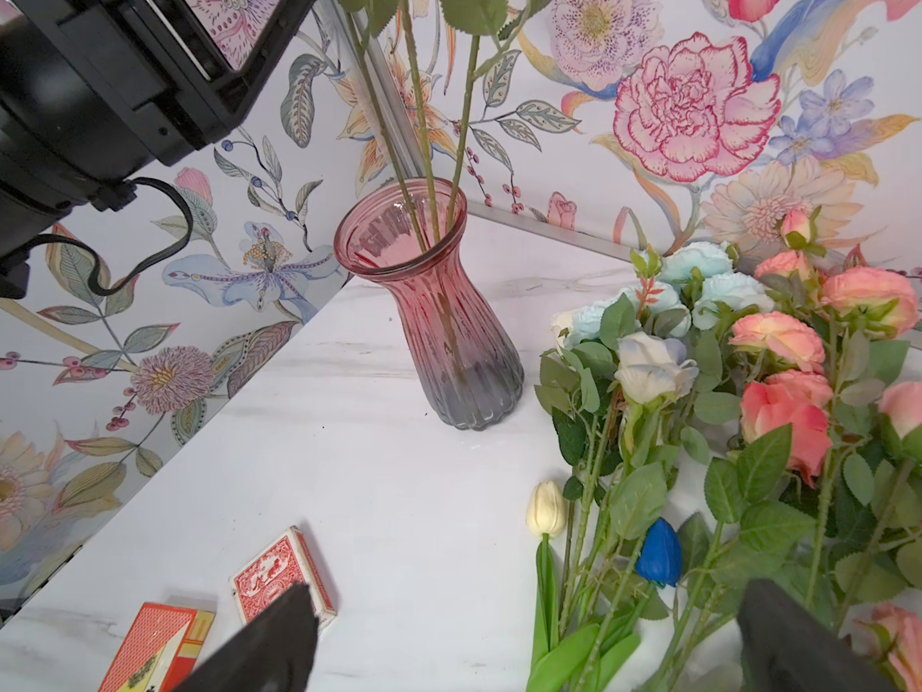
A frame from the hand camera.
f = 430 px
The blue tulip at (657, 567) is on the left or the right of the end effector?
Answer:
right
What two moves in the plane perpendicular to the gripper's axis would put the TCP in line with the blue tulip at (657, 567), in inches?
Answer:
right 3.8 inches and down 6.9 inches
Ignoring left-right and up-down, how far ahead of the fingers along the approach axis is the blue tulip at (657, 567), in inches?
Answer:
6.4 inches
